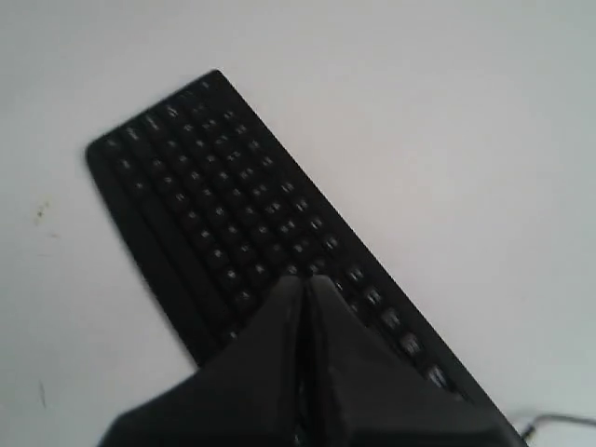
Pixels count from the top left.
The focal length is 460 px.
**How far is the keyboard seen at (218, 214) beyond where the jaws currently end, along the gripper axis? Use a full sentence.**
Along the gripper's pointing direction, the keyboard seen at (218, 214) lies ahead of the fingertips by 227 mm.

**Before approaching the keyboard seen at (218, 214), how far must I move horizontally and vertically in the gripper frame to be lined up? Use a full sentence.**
The sideways and vertical offset from the gripper's axis to the keyboard seen at (218, 214) is 59 mm to the left and 56 mm down.

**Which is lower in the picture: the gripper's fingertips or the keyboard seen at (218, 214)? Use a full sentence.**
The gripper's fingertips are lower in the picture.

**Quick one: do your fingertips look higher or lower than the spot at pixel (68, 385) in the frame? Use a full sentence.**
The fingertips are higher in the frame.

